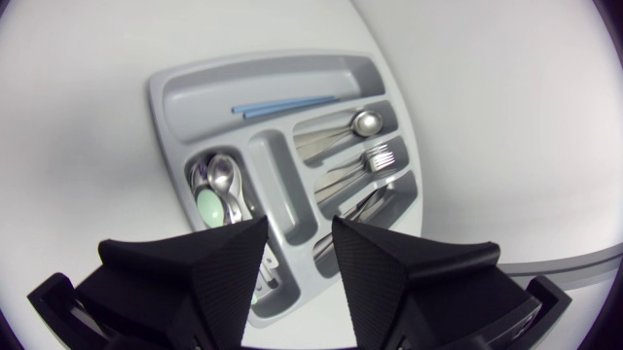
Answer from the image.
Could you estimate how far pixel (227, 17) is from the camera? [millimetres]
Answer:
254 millimetres
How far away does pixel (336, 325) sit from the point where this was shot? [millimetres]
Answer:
282 millimetres
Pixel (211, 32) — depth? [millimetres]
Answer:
238 millimetres
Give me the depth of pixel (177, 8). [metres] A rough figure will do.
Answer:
0.21 metres
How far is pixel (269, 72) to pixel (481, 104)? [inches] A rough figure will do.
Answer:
19 inches
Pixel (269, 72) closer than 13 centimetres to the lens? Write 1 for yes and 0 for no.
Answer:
0
